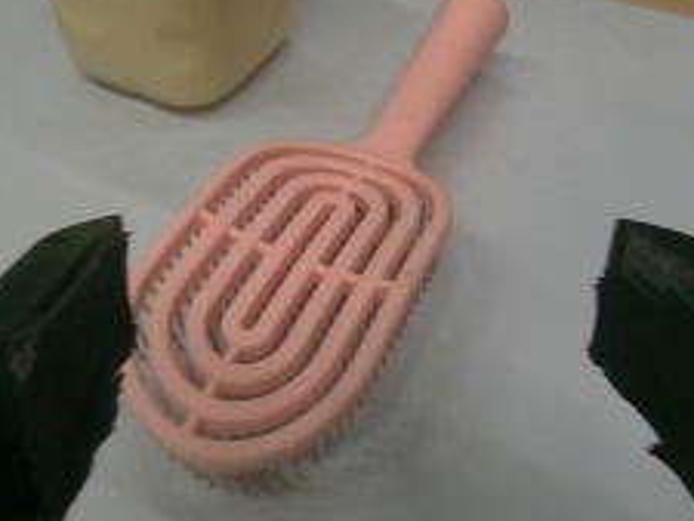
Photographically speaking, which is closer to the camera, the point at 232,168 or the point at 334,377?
the point at 334,377

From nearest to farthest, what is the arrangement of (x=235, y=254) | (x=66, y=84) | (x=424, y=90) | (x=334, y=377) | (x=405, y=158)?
(x=334, y=377) → (x=235, y=254) → (x=405, y=158) → (x=424, y=90) → (x=66, y=84)

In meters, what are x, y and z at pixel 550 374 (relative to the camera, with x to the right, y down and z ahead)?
(0.060, 0.034, 0.206)

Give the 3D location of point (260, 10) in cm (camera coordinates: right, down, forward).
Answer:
(-3.6, -10.3, 27.0)

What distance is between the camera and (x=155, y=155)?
10.27 inches

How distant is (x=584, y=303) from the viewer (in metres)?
0.223

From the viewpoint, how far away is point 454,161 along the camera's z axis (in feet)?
0.869

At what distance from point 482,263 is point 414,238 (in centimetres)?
4.2

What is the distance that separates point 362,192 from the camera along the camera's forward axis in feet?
0.699

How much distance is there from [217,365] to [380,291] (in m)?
0.047

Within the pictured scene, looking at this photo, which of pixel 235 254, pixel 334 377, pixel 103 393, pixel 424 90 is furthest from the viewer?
pixel 424 90

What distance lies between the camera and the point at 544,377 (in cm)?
20.6

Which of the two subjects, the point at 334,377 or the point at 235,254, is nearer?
the point at 334,377

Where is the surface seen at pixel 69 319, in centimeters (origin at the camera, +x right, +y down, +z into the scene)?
(-3.1, 0.7, 7.3)

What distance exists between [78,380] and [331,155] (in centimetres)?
16.1

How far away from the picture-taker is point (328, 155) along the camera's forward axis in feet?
0.742

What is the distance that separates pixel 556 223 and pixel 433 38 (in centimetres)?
8.9

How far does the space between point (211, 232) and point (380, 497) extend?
86 mm

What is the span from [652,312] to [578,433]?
0.118m

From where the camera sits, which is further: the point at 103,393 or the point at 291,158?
the point at 291,158

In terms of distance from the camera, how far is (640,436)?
195 millimetres

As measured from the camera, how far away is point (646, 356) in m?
0.089

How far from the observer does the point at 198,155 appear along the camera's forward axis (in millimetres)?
262
